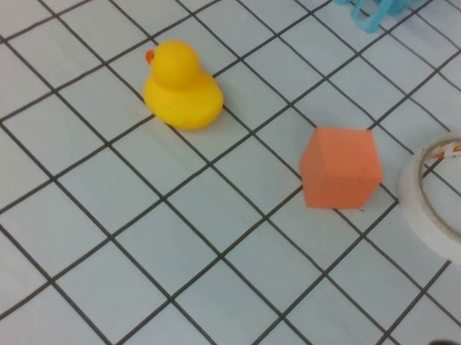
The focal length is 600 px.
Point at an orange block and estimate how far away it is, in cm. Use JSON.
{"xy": [341, 166], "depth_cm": 35.3}
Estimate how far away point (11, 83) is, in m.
0.372
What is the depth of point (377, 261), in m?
0.370
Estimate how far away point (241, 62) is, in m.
0.426
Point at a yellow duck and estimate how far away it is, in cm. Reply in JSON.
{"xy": [181, 93], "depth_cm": 36.8}
